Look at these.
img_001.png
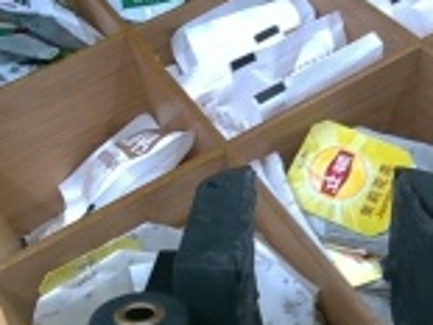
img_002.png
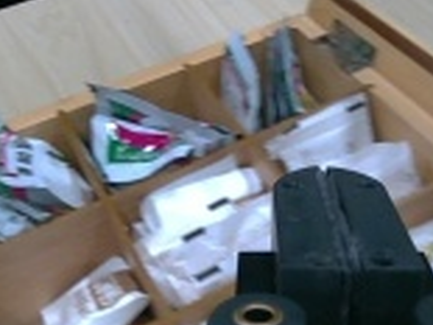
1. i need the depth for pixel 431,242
approximately 9.5 inches
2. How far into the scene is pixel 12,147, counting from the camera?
approximately 11.4 inches
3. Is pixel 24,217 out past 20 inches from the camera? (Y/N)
N
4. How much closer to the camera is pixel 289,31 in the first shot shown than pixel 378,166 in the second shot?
2.0 inches
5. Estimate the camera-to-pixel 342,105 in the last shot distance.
approximately 11.4 inches
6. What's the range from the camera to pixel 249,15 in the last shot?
approximately 19.7 inches
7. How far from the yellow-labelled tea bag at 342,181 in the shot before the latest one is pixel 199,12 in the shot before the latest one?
approximately 3.5 inches
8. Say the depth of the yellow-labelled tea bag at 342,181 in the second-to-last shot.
approximately 6.6 inches
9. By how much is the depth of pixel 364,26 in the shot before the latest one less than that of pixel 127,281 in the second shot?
2.3 inches
